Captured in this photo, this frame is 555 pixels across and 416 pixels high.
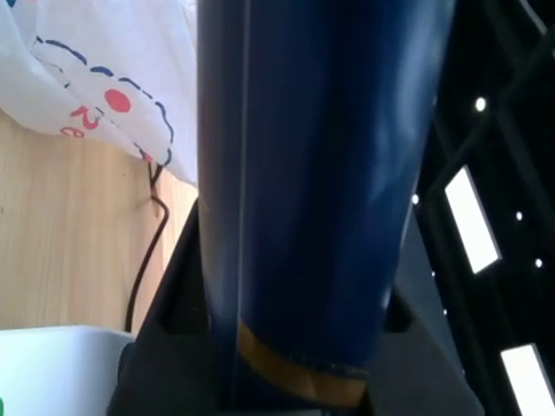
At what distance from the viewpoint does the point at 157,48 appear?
0.551ft

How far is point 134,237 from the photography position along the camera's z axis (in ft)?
1.287

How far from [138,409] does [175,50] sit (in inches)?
5.71

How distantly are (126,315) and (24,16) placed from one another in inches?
9.50

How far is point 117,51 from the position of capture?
16.1cm

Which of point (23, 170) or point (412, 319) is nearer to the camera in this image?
point (412, 319)

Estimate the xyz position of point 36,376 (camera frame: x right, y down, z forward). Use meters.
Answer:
(-0.060, 0.042, 0.102)

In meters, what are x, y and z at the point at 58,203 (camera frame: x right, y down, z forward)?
(-0.119, -0.002, 0.227)

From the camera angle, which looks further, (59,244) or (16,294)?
(59,244)

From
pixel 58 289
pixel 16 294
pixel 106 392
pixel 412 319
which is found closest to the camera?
pixel 412 319

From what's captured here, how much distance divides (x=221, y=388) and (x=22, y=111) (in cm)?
16.7

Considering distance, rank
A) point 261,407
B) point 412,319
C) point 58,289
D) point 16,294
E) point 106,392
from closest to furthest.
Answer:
point 261,407
point 412,319
point 106,392
point 16,294
point 58,289

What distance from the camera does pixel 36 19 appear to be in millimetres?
149

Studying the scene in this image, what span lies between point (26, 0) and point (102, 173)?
185 millimetres

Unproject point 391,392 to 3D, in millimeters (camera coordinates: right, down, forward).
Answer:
(18, 29, 70)

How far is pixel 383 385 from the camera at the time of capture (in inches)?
2.79

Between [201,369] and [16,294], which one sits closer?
[201,369]

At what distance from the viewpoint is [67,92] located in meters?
0.174

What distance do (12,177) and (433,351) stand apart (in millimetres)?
180

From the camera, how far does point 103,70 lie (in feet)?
0.538

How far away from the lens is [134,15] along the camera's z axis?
6.23 inches

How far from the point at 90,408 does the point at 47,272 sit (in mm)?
121

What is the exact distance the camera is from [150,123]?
0.184 metres
